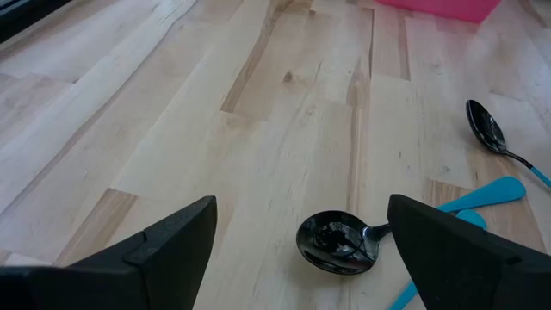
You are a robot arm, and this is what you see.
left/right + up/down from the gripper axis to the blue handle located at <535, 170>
Right: 8.0 inches, then down: 1.3 inches

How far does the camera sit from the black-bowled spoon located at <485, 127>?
9.6 inches

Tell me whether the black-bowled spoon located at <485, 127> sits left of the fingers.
No

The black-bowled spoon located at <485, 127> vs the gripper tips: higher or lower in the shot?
Higher

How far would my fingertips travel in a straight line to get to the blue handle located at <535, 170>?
9.3 inches

